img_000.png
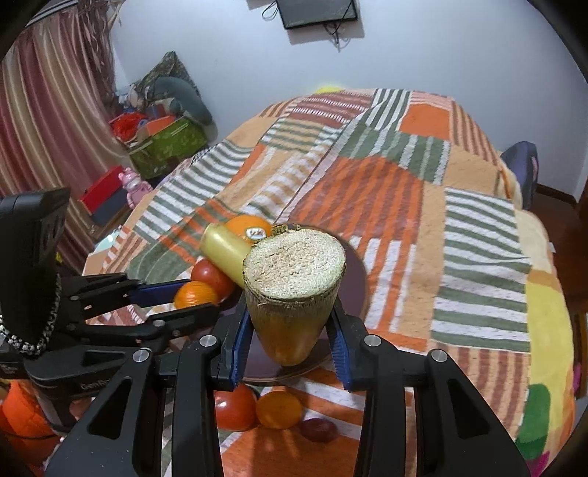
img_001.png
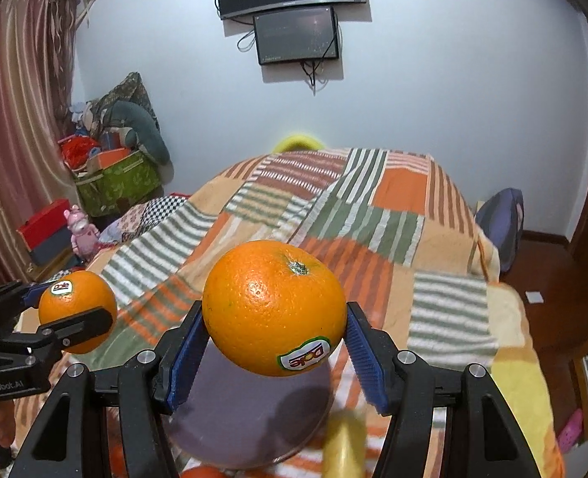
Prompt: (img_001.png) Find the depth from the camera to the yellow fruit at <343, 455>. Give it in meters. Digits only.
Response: 0.149

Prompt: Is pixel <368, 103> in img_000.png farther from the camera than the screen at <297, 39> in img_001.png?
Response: No

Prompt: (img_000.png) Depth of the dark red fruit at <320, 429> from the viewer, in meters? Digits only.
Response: 0.120

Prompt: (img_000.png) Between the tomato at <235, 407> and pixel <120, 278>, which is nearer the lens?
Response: tomato at <235, 407>

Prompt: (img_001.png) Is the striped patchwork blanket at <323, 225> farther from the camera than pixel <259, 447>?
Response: Yes

